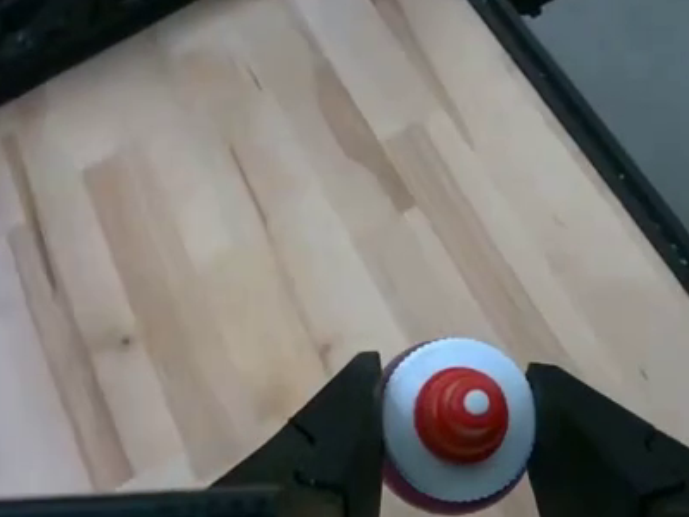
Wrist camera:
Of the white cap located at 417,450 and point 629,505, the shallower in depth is point 629,505.
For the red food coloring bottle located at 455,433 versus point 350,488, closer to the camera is point 350,488.
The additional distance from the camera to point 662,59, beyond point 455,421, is 112.2 centimetres.
